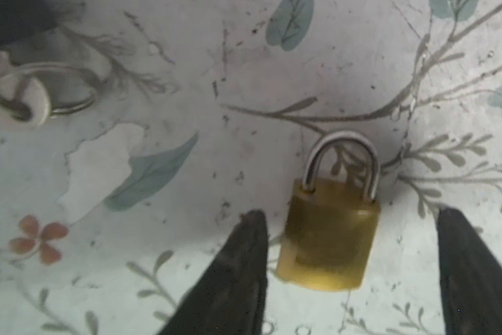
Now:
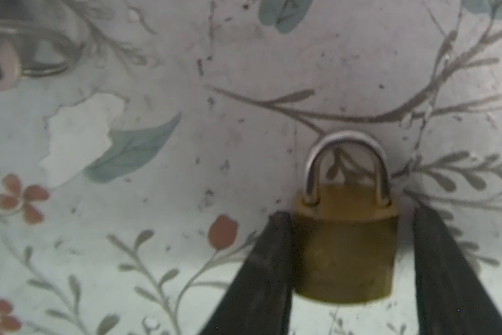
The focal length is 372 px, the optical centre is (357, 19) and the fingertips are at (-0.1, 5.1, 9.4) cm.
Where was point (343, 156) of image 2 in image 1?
[345, 152]
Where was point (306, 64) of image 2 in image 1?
[308, 75]
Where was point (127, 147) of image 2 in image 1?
[146, 172]
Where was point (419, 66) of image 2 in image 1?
[402, 66]
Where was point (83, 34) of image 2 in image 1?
[106, 70]
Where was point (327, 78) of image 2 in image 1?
[327, 85]
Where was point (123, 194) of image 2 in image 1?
[143, 218]
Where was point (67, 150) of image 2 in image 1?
[87, 183]
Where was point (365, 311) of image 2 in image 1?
[373, 296]
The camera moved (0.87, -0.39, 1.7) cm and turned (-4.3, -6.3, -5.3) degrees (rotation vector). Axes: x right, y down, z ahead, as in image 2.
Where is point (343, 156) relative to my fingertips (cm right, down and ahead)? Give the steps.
In image 1: (345, 152)
Lens distortion: small
With the camera's turn undone = (345, 152) rotated by (4.3, 6.3, 5.3) degrees = (375, 122)
Parallax in y = 122 − 156 = -34 px
Pixels from centre = 122 − 19 = 103 px
Depth = (focal length × move down − pixels from centre × move ahead) ÷ parallax = (372 × (-0.39) − 103 × 1.7) ÷ (-34) = (-145.08 − 175.1) ÷ (-34) = -320.18 ÷ (-34) = 9.4 cm
Right of the camera ≈ -0.3 cm
Down from the camera ≈ 3.3 cm
Offset = (right, down, depth) − fingertips = (-0.3, 3.3, 9.4) − (-0.1, 5.1, 9.4) = (-0.2, -1.8, 0.0) cm
Between the fingers? maybe
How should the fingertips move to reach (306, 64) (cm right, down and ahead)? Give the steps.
In image 1: (308, 75)
Lens distortion: small
With the camera's turn undone = (308, 75) rotated by (4.3, 6.3, 5.3) degrees = (346, 44)
Parallax in x = 346 − 306 = 40 px
Pixels from centre = 346 − 357 = -11 px
Depth = (focal length × move right − pixels from centre × move ahead) ÷ parallax = (372 × 0.87 − (-11) × 1.7) ÷ 40 = (323.64 − (-18.7)) ÷ 40 = 342.34 ÷ 40 = 8.6 cm
Right of the camera = (x − centre x) × depth ÷ focal length = (306 − 357) × 8.6 ÷ 372 = -1.2 cm
Down from the camera = (y − centre y) × depth ÷ focal length = (64 − 19) × 8.6 ÷ 372 = 1.0 cm
Offset = (right, down, depth) − fingertips = (-1.2, 1.0, 8.6) − (-0.1, 5.1, 9.4) = (-1.1, -4.1, -0.8) cm
Between the fingers? no
